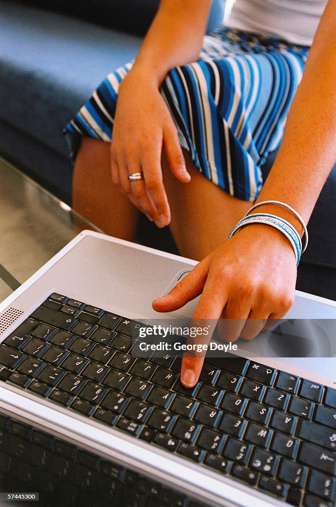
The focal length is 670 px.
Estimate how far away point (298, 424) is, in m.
0.656
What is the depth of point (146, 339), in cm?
72.8
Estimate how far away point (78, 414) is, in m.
0.658
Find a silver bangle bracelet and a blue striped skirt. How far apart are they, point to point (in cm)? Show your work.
Silver bangle bracelet: at (290, 210), depth ≈ 79.4 cm
Blue striped skirt: at (216, 106), depth ≈ 100.3 cm
Offset across the image ≈ 18.4 cm
Depth offset = 100.3 - 79.4 = 20.9 cm
Distance = sqrt(offset across the image^2 + depth offset^2) = sqrt(18.4^2 + 20.9^2) = 27.8 cm
